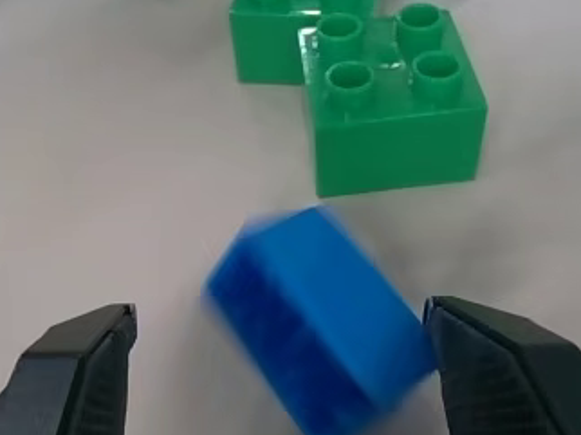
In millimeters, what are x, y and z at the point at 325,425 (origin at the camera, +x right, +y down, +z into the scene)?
(5, 31, 105)

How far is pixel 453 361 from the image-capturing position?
0.099m

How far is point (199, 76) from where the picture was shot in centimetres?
18.1

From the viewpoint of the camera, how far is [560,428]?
0.222 feet

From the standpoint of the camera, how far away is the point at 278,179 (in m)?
0.154

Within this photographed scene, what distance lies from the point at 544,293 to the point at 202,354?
60mm

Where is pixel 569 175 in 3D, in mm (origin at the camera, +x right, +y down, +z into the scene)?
(55, -8, 145)

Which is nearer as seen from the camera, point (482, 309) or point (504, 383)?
point (504, 383)

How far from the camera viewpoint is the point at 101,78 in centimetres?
18.4

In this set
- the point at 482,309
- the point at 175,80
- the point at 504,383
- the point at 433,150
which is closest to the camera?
the point at 504,383

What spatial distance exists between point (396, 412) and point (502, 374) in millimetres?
34

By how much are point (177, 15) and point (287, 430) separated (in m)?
0.131

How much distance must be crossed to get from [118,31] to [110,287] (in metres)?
0.091

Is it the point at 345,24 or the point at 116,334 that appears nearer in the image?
the point at 116,334

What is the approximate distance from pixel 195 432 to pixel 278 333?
0.021 meters

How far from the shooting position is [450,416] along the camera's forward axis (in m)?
0.102

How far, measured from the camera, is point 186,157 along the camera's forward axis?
0.161 m

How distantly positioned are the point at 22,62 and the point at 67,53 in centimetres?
1.2

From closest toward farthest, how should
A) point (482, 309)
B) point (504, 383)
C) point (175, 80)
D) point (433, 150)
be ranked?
point (504, 383)
point (482, 309)
point (433, 150)
point (175, 80)

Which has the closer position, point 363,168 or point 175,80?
point 363,168

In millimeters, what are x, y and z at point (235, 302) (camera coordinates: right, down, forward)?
(-9, 14, 118)

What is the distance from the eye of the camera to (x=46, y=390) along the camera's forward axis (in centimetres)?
7.2

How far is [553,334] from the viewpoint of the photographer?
0.086 meters
